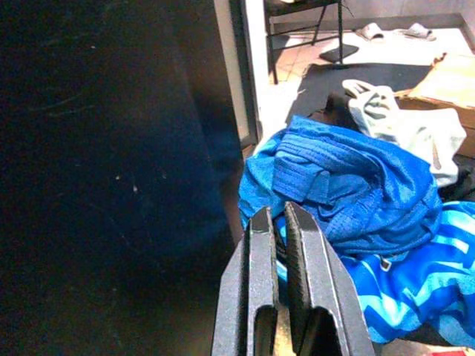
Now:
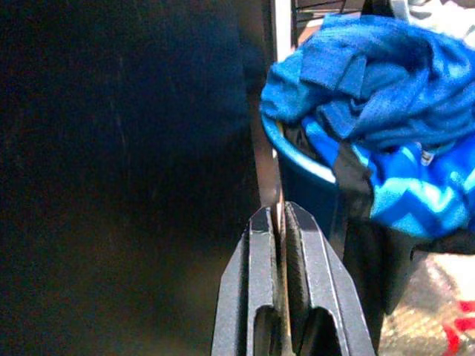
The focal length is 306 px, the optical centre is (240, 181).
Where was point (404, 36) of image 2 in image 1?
[360, 157]
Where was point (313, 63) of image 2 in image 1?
[283, 178]
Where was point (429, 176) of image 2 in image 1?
[387, 286]
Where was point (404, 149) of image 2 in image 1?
[365, 263]
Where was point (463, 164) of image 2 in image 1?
[415, 278]
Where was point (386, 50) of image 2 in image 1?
[345, 166]
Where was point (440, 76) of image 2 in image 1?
[391, 200]
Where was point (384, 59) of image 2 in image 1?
[344, 172]
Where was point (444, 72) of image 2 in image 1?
[395, 195]
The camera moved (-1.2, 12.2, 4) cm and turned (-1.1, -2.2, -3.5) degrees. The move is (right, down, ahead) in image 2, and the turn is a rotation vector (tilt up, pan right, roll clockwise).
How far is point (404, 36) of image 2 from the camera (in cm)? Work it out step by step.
Same point in image 1: (360, 157)
Lens distortion: small
Corrected for the turn = (360, 157) rotated by (1.1, 2.2, 3.5) degrees = (375, 159)
Disparity in y = 159 - 36 = 123 px
Pixels from centre = 159 - 181 = -22 px
Depth = (focal length · move down - pixels from centre · move ahead) / disparity = (306 · 12.2 - (-22) · 4) / 123 = (3733.2 - (-88)) / 123 = 3821.2 / 123 = 31.1 cm
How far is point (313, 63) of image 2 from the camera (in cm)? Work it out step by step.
Same point in image 1: (283, 178)
Lens distortion: small
Corrected for the turn = (283, 178) rotated by (1.1, 2.2, 3.5) degrees = (295, 175)
Disparity in y = 175 - 63 = 112 px
Pixels from centre = 175 - 181 = -6 px
Depth = (focal length · move down - pixels from centre · move ahead) / disparity = (306 · 12.2 - (-6) · 4) / 112 = (3733.2 - (-24)) / 112 = 3757.2 / 112 = 33.5 cm
